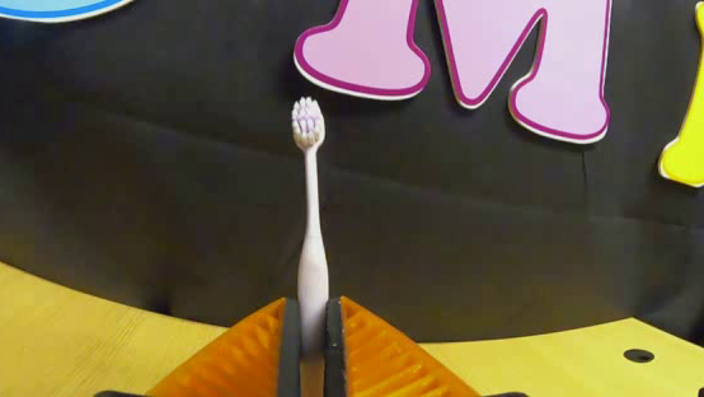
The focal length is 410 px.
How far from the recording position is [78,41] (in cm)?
26.5

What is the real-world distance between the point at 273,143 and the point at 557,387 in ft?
1.524

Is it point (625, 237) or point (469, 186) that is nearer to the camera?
point (469, 186)

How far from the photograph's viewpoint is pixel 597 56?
0.364m

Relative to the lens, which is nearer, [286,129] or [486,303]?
[286,129]

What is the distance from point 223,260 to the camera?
1.287ft

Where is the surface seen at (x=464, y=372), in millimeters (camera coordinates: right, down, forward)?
(137, 244, 443)

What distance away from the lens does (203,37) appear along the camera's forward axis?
0.955 feet

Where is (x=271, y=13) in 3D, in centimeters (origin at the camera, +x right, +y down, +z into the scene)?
(-6.5, -16.9, 29.4)

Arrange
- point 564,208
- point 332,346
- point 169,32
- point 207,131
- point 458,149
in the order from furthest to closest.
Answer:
point 564,208, point 458,149, point 207,131, point 169,32, point 332,346

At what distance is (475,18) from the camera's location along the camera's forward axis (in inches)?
12.75

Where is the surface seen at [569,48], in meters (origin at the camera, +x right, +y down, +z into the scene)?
(0.232, -0.162, 0.353)

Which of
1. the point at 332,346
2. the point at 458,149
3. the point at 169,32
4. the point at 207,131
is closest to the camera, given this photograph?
the point at 332,346

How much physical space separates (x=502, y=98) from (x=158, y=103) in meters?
0.317

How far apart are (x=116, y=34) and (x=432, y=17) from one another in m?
0.277

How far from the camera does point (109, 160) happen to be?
0.324 meters

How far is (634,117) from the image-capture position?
40.7cm

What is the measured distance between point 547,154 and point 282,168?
0.273 metres

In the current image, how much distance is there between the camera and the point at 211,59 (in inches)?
11.83

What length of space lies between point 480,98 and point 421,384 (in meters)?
0.323

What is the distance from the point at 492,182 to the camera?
39.9 cm

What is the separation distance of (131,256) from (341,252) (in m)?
0.216
